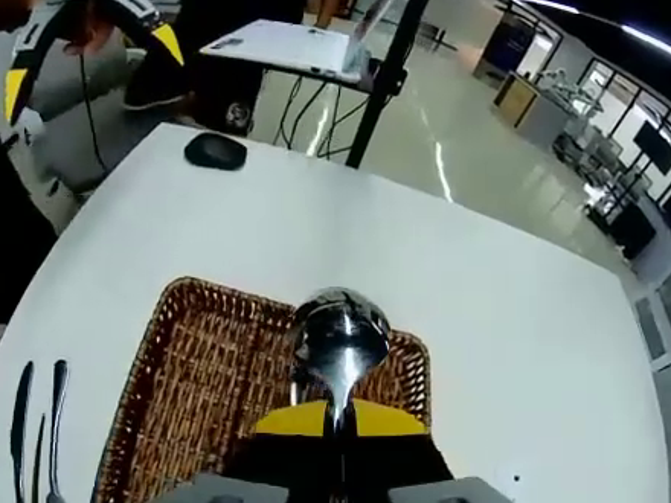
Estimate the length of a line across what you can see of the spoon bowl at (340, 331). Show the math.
True size ≈ 3.8 cm
Edge pixels: (293, 328), (366, 374)
Size in the image = √((366 − 293)² + (374 − 328)²) = 86 px
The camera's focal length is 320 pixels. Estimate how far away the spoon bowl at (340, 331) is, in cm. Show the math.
Distance from the camera = focal length × true size / size in the image = 320 × 3.8 / 86 = 14.1 cm
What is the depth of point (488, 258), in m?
0.50
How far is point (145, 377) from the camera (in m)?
0.22
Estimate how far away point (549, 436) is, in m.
0.31
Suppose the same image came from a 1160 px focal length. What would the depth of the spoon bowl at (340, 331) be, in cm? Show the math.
Distance from the camera = focal length × true size / size in the image = 1160 × 3.8 / 86 = 51.3 cm
